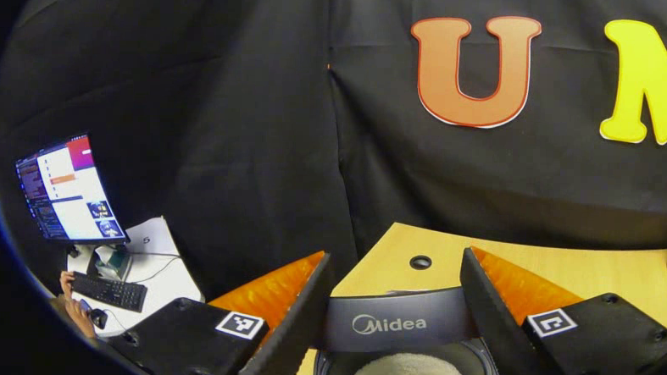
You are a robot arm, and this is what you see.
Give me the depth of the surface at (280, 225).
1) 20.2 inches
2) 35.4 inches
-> 2
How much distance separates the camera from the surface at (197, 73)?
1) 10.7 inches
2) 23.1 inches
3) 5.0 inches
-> 2
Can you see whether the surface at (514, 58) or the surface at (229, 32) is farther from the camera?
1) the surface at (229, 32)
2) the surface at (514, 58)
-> 1
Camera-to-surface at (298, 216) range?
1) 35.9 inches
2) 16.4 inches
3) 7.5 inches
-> 1
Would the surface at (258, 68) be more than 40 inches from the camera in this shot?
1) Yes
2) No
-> 2
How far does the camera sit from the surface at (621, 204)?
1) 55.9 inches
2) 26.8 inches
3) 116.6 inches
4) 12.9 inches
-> 4
